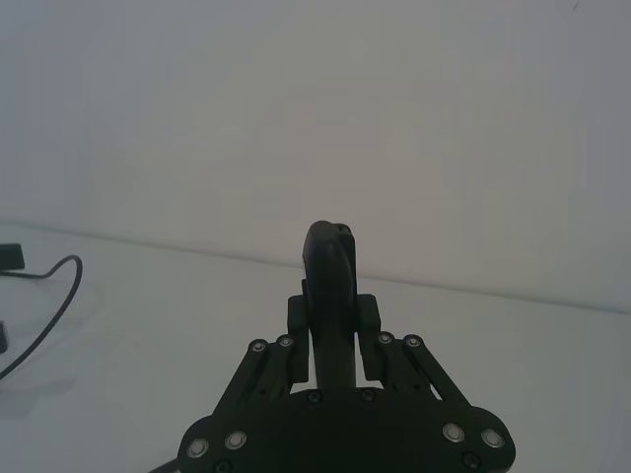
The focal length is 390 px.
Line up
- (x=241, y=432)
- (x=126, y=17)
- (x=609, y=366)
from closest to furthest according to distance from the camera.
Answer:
(x=241, y=432)
(x=609, y=366)
(x=126, y=17)

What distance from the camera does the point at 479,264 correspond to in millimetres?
489

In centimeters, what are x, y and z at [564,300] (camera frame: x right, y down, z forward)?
(31.1, 8.0, 48.3)

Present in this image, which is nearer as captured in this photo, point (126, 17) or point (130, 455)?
point (130, 455)

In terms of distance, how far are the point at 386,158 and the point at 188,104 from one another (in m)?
0.25

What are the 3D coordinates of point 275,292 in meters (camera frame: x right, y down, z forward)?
(-0.050, 0.066, 0.462)

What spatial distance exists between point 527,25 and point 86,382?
50.7cm

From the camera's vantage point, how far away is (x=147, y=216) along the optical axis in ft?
1.82

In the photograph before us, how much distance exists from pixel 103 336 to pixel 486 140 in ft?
1.45

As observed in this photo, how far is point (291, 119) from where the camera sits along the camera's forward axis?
1.481 feet

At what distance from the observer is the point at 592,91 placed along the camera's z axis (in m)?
0.37

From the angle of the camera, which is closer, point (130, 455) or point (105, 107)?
point (130, 455)

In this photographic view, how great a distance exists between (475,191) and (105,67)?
0.46m

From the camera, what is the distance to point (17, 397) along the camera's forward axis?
11.99 inches

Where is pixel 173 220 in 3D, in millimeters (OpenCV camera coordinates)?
(-206, -23, 551)

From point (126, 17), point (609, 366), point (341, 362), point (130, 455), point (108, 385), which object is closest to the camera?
point (341, 362)

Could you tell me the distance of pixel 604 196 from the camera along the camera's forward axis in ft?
1.36

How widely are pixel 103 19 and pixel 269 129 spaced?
0.732 ft

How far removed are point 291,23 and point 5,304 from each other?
41.8 centimetres

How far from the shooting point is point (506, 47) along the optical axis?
0.37 meters

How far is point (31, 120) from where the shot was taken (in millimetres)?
512

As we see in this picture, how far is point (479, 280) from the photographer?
49.9 centimetres

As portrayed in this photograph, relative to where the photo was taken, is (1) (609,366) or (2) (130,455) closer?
(2) (130,455)
